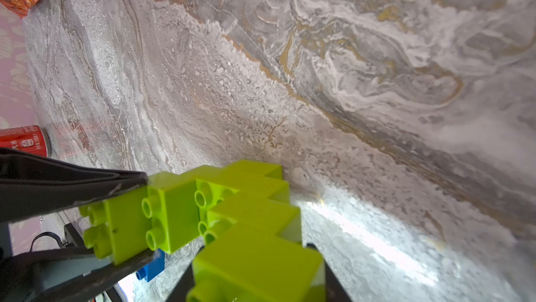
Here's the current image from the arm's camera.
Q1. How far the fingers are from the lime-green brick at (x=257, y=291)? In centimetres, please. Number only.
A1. 4.3

